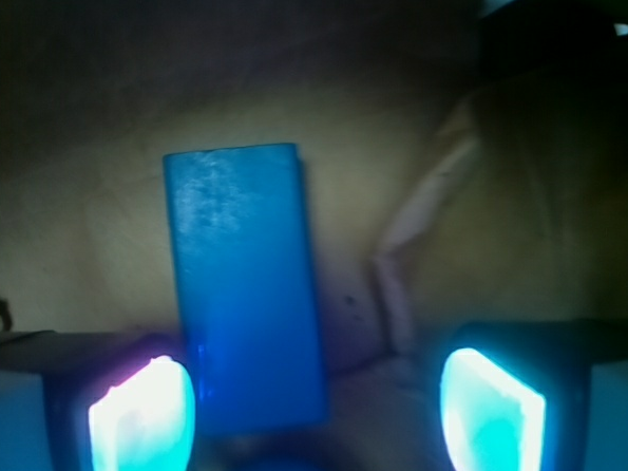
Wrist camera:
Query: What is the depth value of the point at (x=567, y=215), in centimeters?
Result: 9.6 centimeters
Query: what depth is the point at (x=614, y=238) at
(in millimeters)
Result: 95 millimeters
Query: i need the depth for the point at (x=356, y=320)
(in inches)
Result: 3.5 inches
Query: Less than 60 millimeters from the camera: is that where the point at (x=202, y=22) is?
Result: no
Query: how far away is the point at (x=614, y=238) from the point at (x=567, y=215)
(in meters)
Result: 0.017 meters
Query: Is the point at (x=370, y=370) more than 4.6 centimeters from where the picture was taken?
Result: yes
